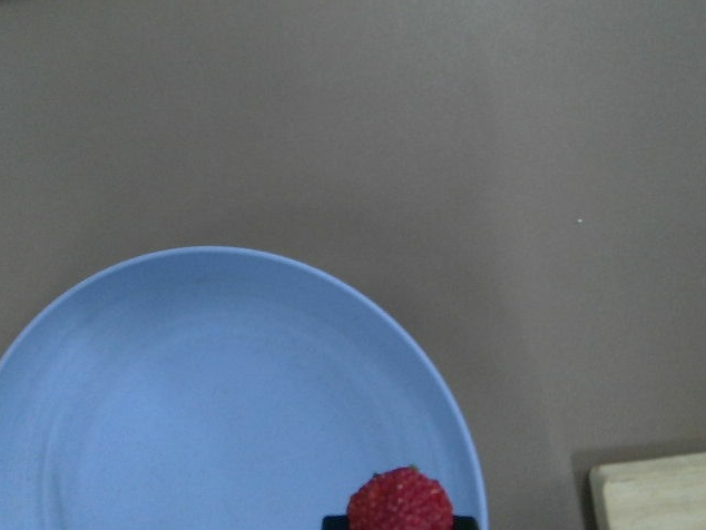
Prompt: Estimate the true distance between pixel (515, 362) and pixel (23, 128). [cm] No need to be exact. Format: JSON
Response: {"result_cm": 28}

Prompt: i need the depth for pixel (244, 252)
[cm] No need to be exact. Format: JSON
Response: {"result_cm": 24}

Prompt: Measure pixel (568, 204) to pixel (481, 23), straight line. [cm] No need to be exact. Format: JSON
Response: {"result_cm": 10}

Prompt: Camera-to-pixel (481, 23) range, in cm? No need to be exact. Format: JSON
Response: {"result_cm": 25}

